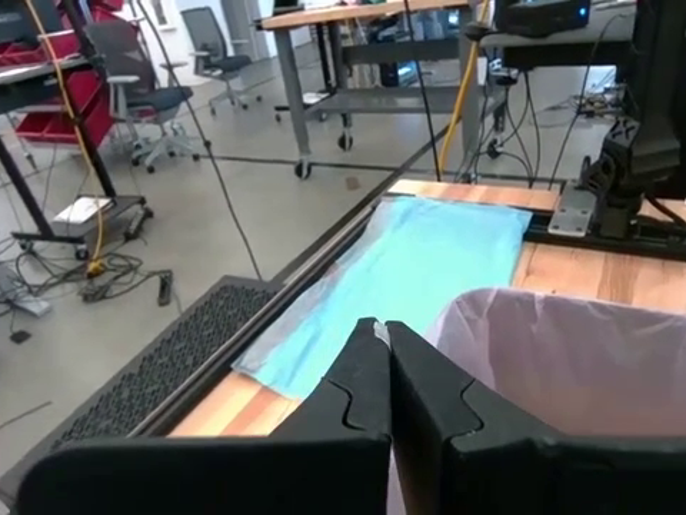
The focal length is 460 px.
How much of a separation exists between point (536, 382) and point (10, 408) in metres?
2.120

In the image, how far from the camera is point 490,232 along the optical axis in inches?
27.01

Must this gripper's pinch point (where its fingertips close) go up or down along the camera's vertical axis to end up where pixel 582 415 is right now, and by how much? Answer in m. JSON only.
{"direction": "down", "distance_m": 0.058}

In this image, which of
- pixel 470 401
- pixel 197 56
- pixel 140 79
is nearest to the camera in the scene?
pixel 470 401

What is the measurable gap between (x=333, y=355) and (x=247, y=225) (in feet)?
7.592

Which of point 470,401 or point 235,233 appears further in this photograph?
point 235,233

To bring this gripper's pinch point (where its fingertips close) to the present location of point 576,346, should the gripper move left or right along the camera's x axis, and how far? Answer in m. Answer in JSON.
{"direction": "right", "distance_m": 0.101}

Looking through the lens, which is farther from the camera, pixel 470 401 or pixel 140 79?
pixel 140 79

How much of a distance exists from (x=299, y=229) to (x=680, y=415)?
2459mm

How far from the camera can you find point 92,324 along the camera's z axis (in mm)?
2162

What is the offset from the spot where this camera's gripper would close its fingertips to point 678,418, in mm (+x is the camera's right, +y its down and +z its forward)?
(141, 53, 97)

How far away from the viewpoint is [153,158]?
13.191 ft

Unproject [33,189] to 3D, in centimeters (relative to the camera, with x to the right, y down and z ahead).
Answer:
(-241.9, -53.1, 361.0)

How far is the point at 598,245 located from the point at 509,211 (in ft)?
0.441

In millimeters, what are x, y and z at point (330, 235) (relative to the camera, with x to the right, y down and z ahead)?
(-65, -119, 2514)

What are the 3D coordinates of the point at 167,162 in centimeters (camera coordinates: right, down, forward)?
(-152.6, -82.9, 404.7)

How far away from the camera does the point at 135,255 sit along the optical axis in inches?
105.49

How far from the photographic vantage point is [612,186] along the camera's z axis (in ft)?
2.000

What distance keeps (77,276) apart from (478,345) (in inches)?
110.08

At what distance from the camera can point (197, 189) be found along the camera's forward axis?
3.395 metres

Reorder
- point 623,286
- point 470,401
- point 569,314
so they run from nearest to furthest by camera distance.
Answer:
point 470,401
point 569,314
point 623,286

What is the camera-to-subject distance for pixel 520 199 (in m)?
0.795

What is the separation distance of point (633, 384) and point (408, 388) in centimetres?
18.5

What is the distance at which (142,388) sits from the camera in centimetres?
83.9

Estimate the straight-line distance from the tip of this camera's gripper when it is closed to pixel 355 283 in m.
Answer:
0.547

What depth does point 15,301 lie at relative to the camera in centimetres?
235.1

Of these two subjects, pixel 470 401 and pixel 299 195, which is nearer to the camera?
pixel 470 401
